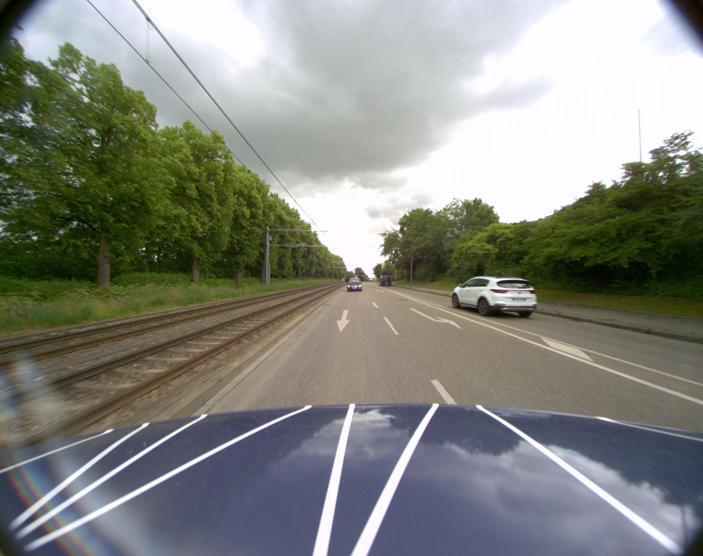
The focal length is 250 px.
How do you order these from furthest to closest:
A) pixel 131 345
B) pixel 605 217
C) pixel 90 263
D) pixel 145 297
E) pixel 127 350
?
pixel 90 263 > pixel 145 297 > pixel 605 217 > pixel 131 345 > pixel 127 350

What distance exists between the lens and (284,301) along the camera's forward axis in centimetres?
1879

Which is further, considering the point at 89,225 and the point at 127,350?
the point at 89,225

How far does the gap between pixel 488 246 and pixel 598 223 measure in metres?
8.93

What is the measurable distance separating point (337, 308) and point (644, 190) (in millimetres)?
14785

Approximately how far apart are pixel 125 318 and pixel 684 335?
60.0ft

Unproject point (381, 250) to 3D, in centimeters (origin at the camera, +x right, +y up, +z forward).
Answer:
(657, 690, 5730)

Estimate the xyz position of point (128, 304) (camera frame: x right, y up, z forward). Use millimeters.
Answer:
(-10775, -1133, 11879)

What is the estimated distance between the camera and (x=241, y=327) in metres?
9.52

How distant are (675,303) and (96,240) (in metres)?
25.8

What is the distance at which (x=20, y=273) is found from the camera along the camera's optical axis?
12.0m

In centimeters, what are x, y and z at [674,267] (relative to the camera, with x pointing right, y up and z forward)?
(1355, 55, 1039)

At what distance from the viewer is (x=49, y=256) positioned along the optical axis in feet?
43.8

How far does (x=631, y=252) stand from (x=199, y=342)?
16.6 metres

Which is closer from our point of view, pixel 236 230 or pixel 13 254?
pixel 13 254

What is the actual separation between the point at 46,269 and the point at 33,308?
655 centimetres

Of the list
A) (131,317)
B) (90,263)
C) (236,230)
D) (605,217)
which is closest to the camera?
(131,317)

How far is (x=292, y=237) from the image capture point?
43.0m

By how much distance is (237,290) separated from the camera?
78.0 ft

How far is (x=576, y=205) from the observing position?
1268 centimetres

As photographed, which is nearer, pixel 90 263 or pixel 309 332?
pixel 309 332

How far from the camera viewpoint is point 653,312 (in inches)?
356

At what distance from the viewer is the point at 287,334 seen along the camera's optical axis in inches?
282
